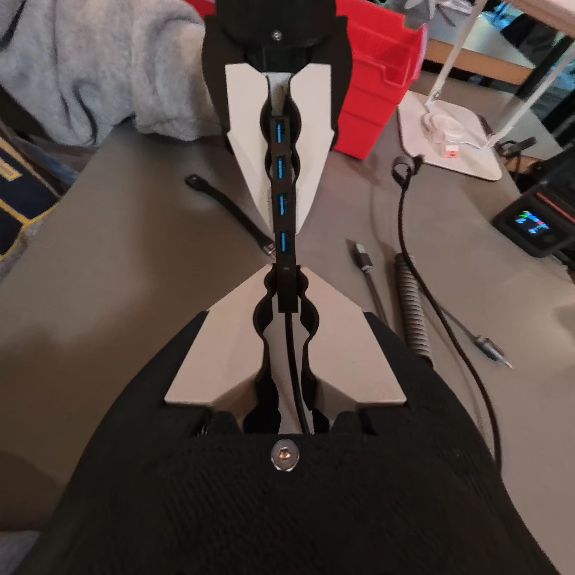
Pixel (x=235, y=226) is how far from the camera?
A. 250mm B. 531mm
A.
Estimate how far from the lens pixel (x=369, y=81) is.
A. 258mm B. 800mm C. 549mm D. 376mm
A.
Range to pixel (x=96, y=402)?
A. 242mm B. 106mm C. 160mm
C.
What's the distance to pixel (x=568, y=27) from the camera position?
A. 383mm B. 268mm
B.
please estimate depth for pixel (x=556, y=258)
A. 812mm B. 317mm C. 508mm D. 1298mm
B.
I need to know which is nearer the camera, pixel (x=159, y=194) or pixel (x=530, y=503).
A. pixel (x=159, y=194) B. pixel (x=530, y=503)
B.
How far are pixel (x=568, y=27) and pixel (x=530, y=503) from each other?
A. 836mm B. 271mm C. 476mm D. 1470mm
C.
